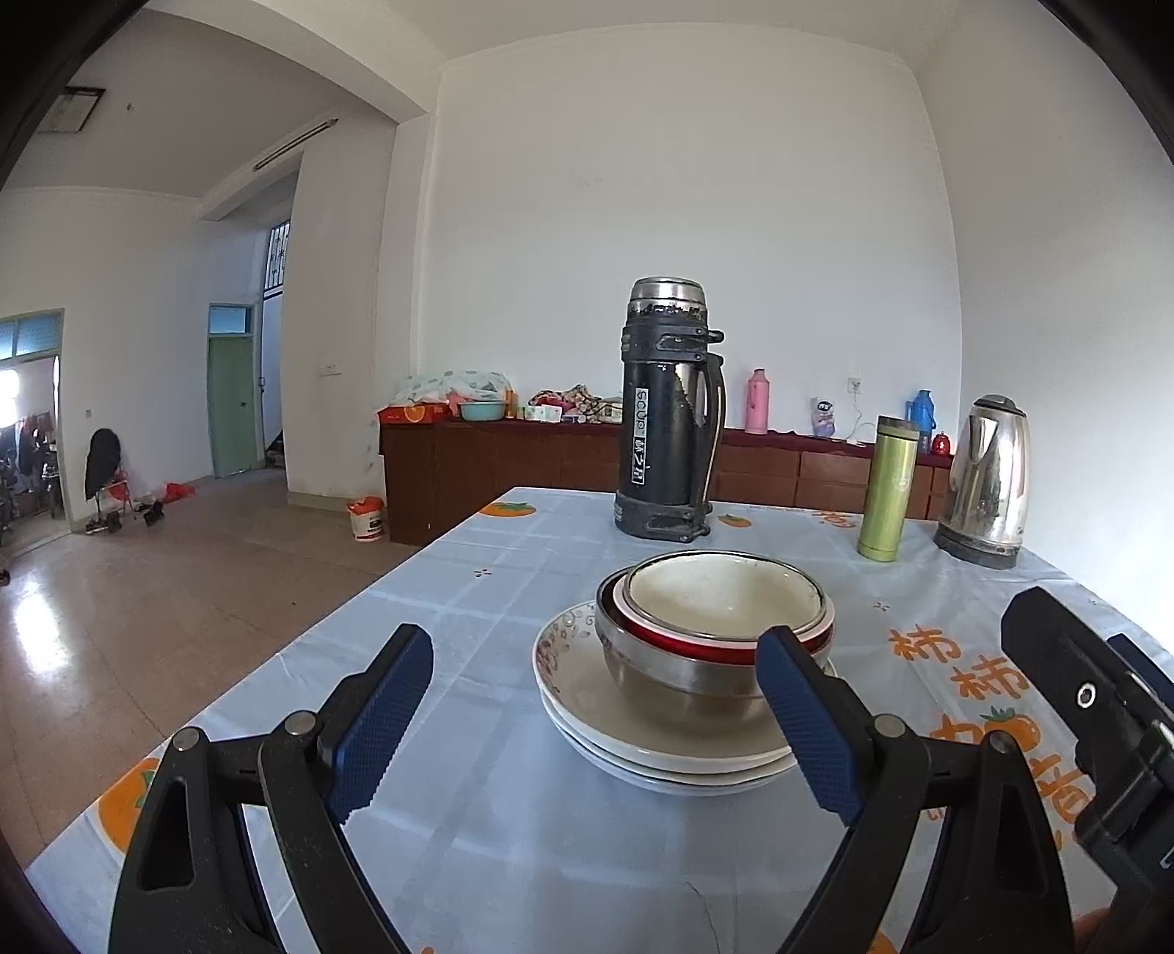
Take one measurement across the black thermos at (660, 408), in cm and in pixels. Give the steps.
Real span ≈ 12.8 cm
Edge pixels: (622, 407), (725, 411)
Apparent span = √((725 − 622)² + (411 − 407)²) = 103 px
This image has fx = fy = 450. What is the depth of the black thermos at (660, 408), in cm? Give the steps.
Depth = focal length × real span / apparent span = 450 × 12.8 / 103 = 55.9 cm
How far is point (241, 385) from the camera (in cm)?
442.8
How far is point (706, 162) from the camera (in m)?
2.097
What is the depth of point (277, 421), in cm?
473.9
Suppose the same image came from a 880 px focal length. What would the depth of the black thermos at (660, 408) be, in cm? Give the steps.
Depth = focal length × real span / apparent span = 880 × 12.8 / 103 = 109.4 cm
